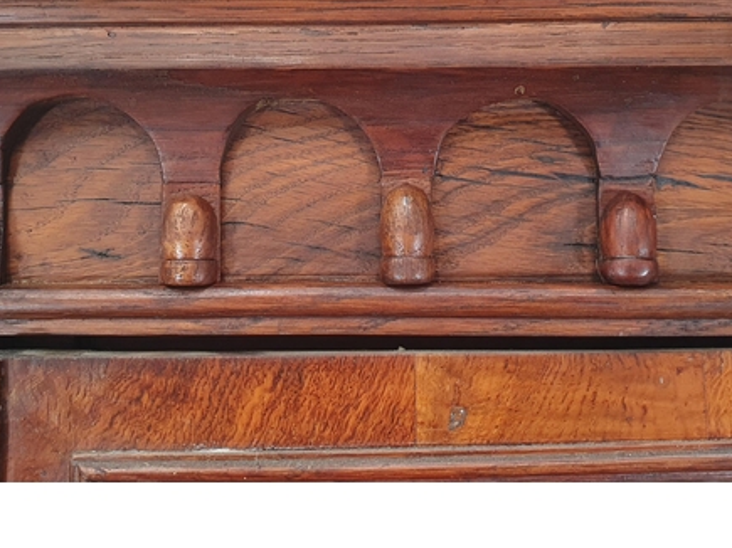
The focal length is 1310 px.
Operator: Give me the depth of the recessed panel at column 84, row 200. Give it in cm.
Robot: Approx. 54.9 centimeters
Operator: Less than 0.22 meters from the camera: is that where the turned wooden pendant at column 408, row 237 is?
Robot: No
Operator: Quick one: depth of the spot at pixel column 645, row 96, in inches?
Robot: Approx. 21.1 inches
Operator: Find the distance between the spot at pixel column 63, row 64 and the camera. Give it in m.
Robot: Approx. 0.518 meters
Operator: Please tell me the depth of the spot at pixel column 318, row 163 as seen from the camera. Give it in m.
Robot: Approx. 0.547 meters
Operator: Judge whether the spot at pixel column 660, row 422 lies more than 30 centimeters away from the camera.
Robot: Yes
